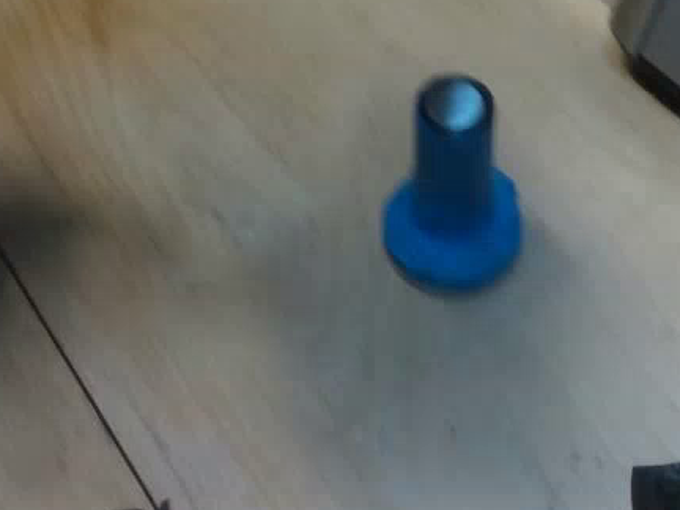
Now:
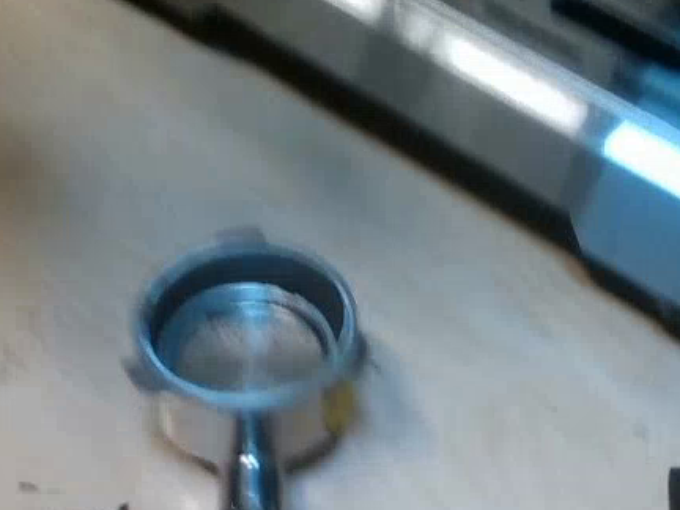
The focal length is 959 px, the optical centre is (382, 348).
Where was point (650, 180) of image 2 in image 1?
out of view
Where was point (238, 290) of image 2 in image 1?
out of view
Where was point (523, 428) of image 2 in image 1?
out of view
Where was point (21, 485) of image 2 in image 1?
out of view
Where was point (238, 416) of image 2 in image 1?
out of view
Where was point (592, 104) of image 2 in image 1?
out of view
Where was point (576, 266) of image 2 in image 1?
out of view
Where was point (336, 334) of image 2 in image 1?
out of view
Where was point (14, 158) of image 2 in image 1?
[560, 280]
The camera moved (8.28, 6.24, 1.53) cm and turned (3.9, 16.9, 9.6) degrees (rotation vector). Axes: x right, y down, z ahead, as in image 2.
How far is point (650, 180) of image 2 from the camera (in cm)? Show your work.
In image 1: out of view, so can't triangulate
Depth ≈ 29.0 cm
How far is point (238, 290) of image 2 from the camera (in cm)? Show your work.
In image 1: out of view, so can't triangulate
Depth ≈ 28.0 cm
